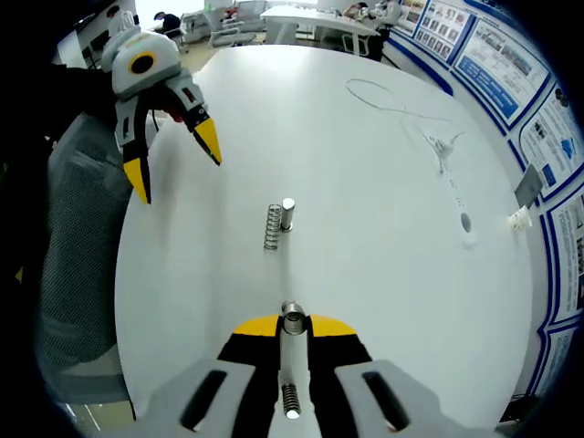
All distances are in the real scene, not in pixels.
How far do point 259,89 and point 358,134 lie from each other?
224 millimetres

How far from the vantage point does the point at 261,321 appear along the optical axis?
91mm

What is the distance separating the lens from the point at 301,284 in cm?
20.5

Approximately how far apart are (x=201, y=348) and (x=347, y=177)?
0.290m

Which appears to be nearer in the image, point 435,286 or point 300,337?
point 300,337

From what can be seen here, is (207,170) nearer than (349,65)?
Yes

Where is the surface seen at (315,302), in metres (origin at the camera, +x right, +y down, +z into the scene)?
(0.022, 0.084, 0.199)

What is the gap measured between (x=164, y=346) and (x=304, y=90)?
0.499m

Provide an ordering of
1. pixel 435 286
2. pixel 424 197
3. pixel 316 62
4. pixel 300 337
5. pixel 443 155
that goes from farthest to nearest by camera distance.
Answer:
pixel 316 62 → pixel 443 155 → pixel 424 197 → pixel 435 286 → pixel 300 337

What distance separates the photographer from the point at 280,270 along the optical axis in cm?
20.8

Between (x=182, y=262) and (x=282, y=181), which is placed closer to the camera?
(x=182, y=262)

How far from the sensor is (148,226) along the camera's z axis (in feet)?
0.677

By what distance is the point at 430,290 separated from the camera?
0.705 ft

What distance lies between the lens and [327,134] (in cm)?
28.9

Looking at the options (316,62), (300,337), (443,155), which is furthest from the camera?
(316,62)

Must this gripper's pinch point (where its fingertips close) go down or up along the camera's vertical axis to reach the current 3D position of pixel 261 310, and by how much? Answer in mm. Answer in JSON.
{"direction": "down", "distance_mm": 30}

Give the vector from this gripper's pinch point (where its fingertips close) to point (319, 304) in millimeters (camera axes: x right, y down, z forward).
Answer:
(23, 25, 73)

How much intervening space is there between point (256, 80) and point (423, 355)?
601mm

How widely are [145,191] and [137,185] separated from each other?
0.011m

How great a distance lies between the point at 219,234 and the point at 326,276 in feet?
0.434

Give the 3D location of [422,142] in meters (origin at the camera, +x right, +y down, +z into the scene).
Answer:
(0.278, -0.181, 0.324)

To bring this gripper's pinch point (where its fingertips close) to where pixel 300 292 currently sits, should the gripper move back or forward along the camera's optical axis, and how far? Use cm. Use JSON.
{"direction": "forward", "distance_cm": 7.6}

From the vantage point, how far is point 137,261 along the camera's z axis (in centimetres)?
18.8

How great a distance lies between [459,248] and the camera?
245 mm

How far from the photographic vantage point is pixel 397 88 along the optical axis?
16.31 inches

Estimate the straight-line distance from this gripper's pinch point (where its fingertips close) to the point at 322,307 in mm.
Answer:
81

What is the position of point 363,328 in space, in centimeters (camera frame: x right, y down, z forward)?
(8.0, 12.1, 19.2)
